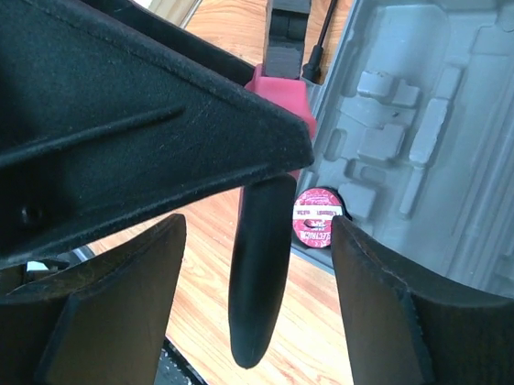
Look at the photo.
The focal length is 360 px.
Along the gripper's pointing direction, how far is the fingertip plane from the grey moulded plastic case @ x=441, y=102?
Roughly 92 millimeters.
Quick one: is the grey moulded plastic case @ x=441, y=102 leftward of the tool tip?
no
